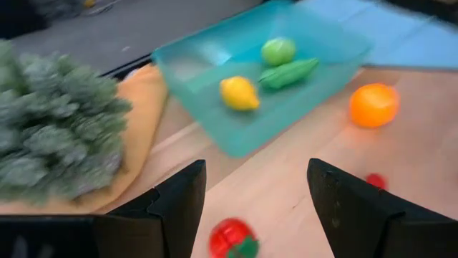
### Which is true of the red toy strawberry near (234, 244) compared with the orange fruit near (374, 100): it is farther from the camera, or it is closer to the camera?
closer

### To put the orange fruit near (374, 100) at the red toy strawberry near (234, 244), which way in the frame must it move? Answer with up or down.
down

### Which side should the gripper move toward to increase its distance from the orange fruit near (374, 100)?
left

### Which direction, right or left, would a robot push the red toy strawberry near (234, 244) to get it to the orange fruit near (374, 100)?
right

